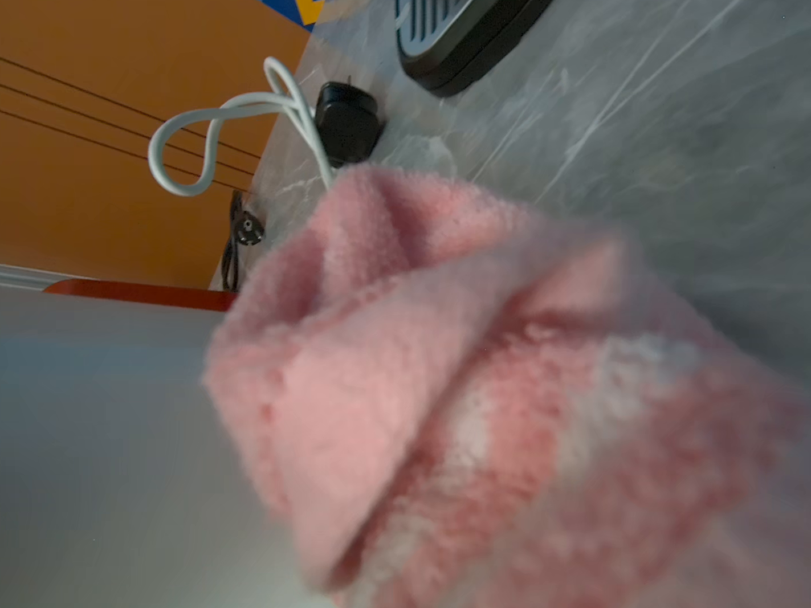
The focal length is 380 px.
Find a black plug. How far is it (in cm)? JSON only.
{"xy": [349, 123], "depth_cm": 27.5}
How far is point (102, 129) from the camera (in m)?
0.52
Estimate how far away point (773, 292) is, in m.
0.10
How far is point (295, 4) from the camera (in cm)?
46.2
